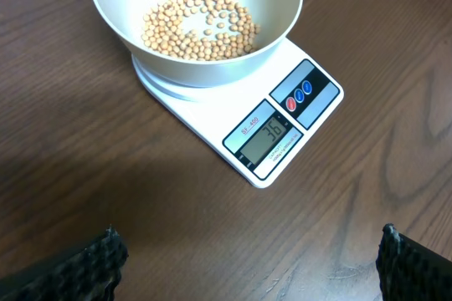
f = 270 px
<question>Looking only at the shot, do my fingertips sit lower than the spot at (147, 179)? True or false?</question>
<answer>True</answer>
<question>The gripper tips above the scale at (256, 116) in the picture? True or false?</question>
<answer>False</answer>
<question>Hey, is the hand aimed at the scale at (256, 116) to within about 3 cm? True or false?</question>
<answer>True</answer>
